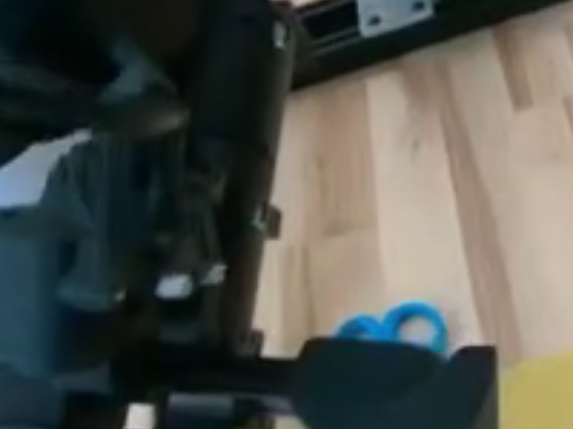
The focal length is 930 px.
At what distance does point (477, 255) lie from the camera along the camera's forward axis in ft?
1.53

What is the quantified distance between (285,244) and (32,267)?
0.31m

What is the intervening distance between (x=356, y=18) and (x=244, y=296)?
1.327 ft

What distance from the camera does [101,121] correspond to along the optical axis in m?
0.22

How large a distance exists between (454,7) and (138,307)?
1.374 ft

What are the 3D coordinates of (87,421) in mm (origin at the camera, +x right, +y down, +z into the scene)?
(-52, 57, 275)

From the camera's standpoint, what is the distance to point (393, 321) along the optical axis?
1.483 ft

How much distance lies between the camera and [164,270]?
23.9cm

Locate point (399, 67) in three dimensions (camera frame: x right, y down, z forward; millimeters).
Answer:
(74, -97, 611)

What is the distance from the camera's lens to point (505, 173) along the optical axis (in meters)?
0.50

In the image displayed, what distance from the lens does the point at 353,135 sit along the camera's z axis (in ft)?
1.90

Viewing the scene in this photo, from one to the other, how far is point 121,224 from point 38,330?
0.097 feet

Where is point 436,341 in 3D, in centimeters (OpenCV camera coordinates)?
(7.0, 6.0, 43.4)

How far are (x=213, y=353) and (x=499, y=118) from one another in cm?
31.1

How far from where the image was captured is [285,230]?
545 mm

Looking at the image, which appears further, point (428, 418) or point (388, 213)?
point (388, 213)

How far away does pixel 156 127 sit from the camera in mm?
231

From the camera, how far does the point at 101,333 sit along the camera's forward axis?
0.23 m

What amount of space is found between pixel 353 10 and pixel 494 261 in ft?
0.85
